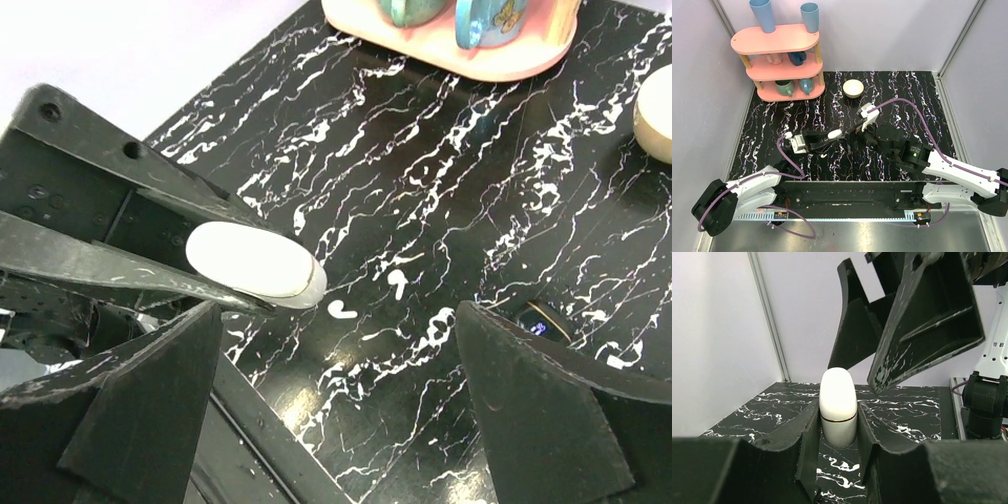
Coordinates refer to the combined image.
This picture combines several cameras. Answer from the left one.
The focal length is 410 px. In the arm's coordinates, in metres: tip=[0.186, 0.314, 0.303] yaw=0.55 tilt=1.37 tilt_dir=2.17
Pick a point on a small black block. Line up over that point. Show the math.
Small black block: at (541, 318)
Where the gripper would land: (410, 414)
Gap right in the image ≈ 0.131 m
Gap up in the image ≈ 0.077 m
Image right, in the arm's axes = (cos(yaw), sin(yaw)) = (cos(0.55), sin(0.55)) = (0.853, 0.523)
Image up, in the arm's axes = (-sin(yaw), cos(yaw)) = (-0.523, 0.853)
Move = gap right × image right + gap up × image up = 0.131 × (0.853, 0.523) + 0.077 × (-0.523, 0.853) = (0.071, 0.134) m
Target = tip + move = (0.186, 0.314) + (0.071, 0.134) = (0.257, 0.448) m
Length of the move = √(0.071² + 0.134²) = 0.152 m
Lined up before moving (within 0.02 m)? 0.152 ≥ 0.02, so no
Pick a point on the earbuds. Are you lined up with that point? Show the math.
Earbuds: at (336, 309)
Where the gripper would land: (410, 414)
Gap right in the image ≈ -0.072 m
Gap up in the image ≈ 0.112 m
Image right, in the arm's axes = (cos(yaw), sin(yaw)) = (cos(0.55), sin(0.55)) = (0.853, 0.523)
Image up, in the arm's axes = (-sin(yaw), cos(yaw)) = (-0.523, 0.853)
Move = gap right × image right + gap up × image up = -0.072 × (0.853, 0.523) + 0.112 × (-0.523, 0.853) = (-0.120, 0.058) m
Target = tip + move = (0.186, 0.314) + (-0.120, 0.058) = (0.066, 0.372) m
Length of the move = √((-0.120)² + 0.058²) = 0.133 m
Lined up (within 0.02 m)? 0.133 ≥ 0.02, so no
